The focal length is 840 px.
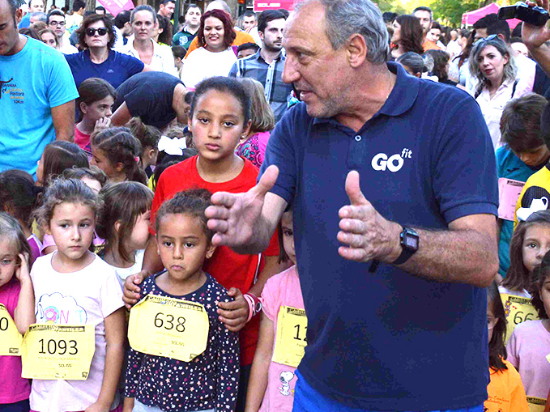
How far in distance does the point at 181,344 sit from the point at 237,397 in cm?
46

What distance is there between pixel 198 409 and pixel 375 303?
1.25m

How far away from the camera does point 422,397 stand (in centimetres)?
240

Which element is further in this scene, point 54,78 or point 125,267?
point 54,78

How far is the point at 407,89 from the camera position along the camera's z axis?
7.97ft

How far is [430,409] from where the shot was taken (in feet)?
7.92

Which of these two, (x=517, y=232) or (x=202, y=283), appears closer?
(x=202, y=283)

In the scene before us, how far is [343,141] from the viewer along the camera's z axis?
8.08ft

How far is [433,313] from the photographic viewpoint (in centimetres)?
237

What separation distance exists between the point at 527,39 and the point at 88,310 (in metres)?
2.36

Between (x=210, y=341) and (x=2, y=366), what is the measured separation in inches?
35.7

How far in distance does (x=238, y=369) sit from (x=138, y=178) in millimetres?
1780

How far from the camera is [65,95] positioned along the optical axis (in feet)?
16.1

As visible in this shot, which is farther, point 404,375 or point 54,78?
point 54,78

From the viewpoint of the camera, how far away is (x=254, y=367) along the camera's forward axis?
343 centimetres

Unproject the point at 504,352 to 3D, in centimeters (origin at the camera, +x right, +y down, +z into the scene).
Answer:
(90, 58, 346)

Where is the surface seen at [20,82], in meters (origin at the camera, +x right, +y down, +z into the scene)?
(-1.51, -0.73, 4.86)

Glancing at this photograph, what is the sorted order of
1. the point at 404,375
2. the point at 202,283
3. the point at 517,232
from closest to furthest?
the point at 404,375 < the point at 202,283 < the point at 517,232

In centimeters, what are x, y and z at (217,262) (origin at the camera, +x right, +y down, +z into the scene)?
(-25, 24, 356)

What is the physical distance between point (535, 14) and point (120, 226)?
212cm

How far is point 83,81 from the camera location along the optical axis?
20.9 feet

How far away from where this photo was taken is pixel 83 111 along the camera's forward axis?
19.4 feet

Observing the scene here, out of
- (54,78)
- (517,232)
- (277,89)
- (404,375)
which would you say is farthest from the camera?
(277,89)
